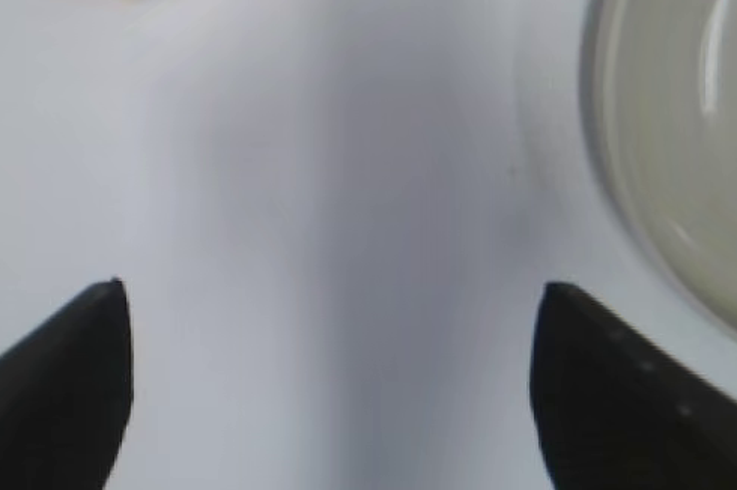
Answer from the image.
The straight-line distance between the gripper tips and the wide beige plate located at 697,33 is 184 mm.
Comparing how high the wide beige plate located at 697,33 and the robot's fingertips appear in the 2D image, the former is higher.
